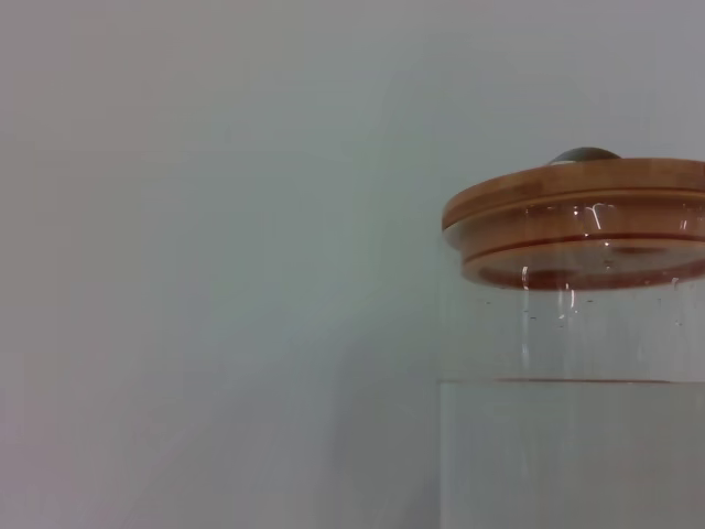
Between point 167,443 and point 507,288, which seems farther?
point 167,443

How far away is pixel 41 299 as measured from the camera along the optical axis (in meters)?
0.431

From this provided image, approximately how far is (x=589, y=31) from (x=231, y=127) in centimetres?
26.8

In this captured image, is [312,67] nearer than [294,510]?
No

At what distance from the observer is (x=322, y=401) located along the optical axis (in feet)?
1.402

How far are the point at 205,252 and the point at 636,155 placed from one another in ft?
1.008

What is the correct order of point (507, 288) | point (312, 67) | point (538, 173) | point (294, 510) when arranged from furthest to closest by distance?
1. point (312, 67)
2. point (294, 510)
3. point (507, 288)
4. point (538, 173)

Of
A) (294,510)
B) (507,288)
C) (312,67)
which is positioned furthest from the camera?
(312,67)

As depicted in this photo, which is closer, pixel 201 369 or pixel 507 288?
pixel 507 288

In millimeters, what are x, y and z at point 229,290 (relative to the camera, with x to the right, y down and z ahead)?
(-75, 15, 440)

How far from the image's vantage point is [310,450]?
421 millimetres

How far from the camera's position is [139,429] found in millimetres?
418

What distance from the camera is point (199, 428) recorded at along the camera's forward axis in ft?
1.379

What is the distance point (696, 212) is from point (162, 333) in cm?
31.0

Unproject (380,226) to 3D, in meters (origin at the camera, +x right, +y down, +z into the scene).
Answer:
(0.024, -0.028, 0.454)

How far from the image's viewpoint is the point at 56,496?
40.7cm

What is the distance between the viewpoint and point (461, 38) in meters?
0.486

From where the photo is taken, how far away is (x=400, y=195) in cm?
45.9

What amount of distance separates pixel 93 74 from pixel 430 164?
0.240m

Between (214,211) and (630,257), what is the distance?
0.874 feet

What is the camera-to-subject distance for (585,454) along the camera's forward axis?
287mm

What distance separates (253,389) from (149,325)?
0.079m

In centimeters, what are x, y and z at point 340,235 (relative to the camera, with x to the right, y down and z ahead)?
(-0.3, -2.2, 45.1)
